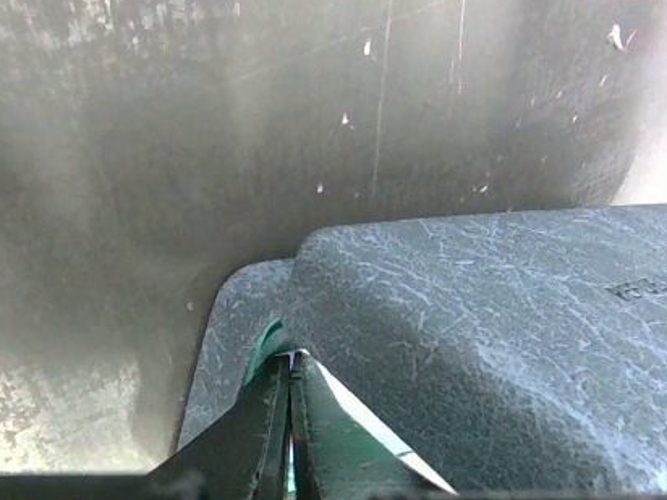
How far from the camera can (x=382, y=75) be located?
0.12 m

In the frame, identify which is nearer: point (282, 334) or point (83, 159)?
point (83, 159)

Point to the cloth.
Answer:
(381, 424)

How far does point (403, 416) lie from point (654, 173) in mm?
176

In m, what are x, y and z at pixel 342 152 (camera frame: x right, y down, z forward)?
(0.002, -0.019, 0.127)

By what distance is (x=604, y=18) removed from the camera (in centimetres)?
15.9

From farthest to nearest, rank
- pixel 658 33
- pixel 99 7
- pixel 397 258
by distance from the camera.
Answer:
pixel 658 33 → pixel 397 258 → pixel 99 7

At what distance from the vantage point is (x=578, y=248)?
14.4 centimetres

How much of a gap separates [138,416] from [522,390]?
83 millimetres

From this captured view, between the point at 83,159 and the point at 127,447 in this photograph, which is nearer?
the point at 83,159

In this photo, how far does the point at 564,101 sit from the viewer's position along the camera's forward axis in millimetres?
168

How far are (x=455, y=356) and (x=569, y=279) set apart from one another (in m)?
0.05

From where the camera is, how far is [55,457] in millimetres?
123

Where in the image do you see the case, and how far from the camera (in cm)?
[535, 338], 10.1 cm

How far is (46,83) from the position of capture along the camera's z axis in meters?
0.09

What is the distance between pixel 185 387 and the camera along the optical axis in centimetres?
13.6

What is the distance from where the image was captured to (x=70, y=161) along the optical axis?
9.2 centimetres

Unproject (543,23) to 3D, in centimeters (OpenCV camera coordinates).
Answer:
(4.6, -4.9, 14.5)

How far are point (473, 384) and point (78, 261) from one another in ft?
0.21
